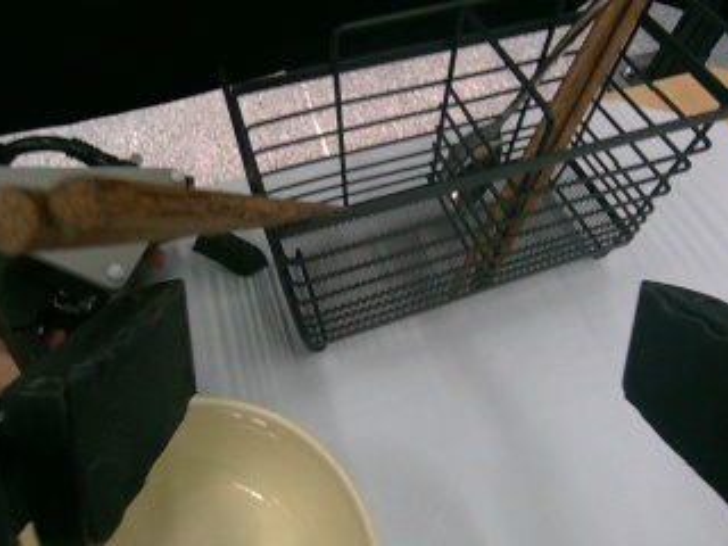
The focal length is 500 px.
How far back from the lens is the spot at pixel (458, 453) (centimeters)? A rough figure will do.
Estimated at 26 cm.

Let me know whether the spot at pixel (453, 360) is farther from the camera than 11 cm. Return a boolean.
True

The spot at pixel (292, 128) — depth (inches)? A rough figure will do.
The depth is 51 in.

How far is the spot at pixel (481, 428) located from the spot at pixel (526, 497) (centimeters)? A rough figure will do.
4 cm or so.

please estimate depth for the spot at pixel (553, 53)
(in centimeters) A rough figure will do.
It's about 25 cm away.

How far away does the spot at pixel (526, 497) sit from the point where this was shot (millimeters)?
The depth is 246 mm.

